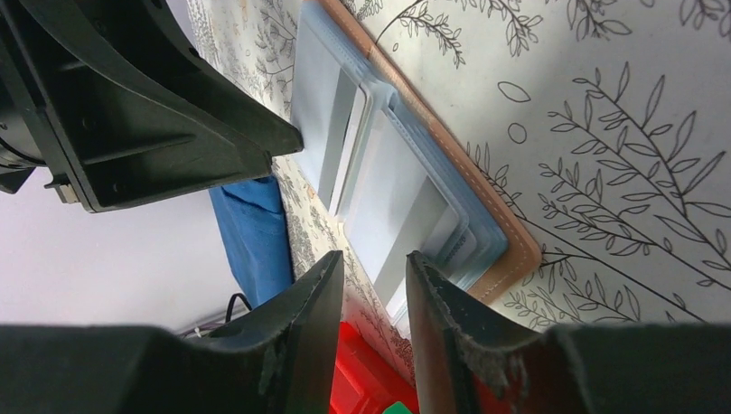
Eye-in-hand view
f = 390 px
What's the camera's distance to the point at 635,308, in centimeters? Approx. 9.3 centimeters
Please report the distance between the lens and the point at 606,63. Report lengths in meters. Approx. 0.083 meters
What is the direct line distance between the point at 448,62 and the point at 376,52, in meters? Approx. 0.041 meters
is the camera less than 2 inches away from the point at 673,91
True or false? False
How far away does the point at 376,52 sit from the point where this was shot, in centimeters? Approx. 15.4 centimeters
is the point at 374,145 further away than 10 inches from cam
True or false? False
